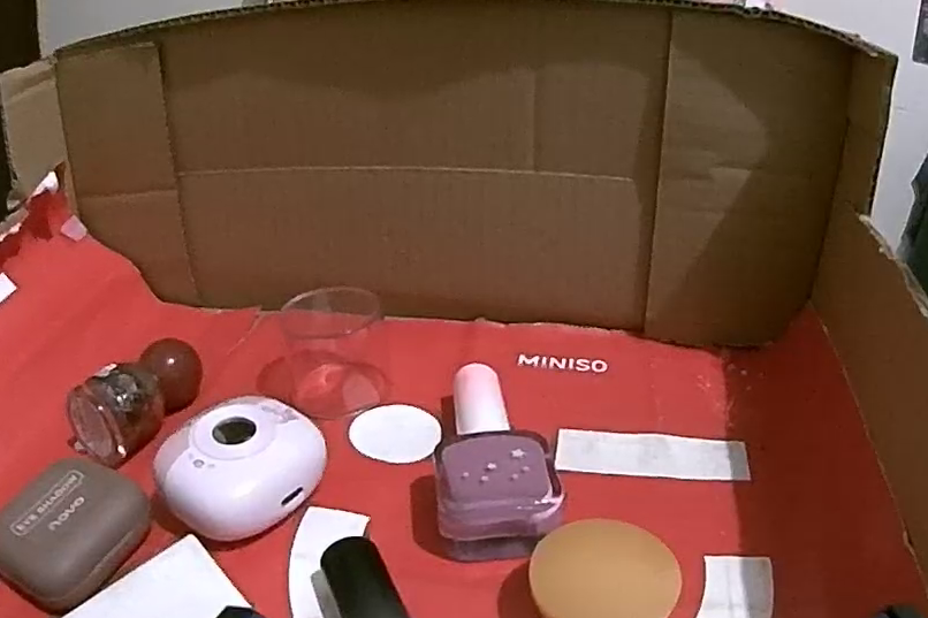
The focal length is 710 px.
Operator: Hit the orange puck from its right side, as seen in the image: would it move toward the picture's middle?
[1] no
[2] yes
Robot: 2
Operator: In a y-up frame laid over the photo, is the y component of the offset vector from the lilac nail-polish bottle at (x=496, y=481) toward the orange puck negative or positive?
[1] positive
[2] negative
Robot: 2
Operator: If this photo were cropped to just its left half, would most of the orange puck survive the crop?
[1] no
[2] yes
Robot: 1
